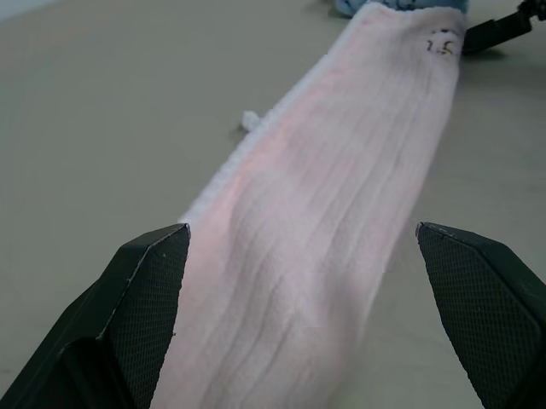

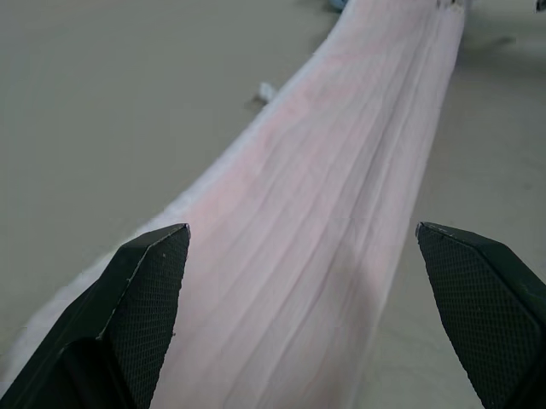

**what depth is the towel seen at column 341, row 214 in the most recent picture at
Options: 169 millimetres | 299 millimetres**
169 millimetres

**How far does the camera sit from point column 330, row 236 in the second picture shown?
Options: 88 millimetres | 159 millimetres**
159 millimetres

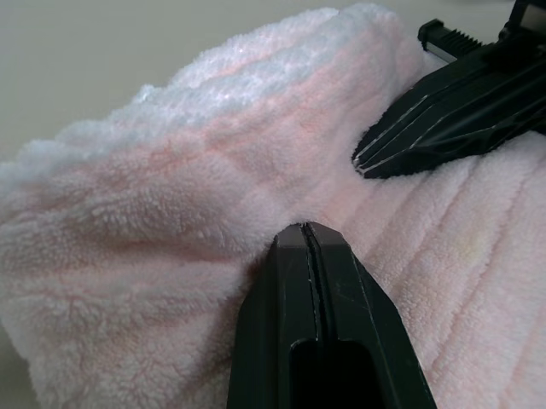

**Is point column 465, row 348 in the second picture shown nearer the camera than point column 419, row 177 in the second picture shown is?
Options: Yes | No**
Yes

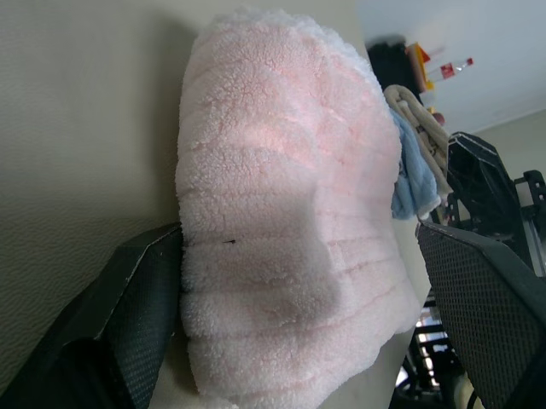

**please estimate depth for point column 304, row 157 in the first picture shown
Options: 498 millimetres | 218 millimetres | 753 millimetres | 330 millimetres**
218 millimetres

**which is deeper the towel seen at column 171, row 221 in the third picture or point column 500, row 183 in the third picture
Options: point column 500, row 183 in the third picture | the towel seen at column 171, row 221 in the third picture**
point column 500, row 183 in the third picture

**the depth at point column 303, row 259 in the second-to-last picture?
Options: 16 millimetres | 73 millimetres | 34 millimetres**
73 millimetres

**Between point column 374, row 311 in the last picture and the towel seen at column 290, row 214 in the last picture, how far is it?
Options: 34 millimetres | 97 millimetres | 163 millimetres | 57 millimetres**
57 millimetres

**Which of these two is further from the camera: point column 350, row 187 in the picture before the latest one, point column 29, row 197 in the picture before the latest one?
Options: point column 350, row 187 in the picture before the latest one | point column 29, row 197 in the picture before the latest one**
point column 350, row 187 in the picture before the latest one

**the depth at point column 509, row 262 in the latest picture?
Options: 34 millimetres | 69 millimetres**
69 millimetres

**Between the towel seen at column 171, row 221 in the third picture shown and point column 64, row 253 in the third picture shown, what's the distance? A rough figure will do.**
21 millimetres

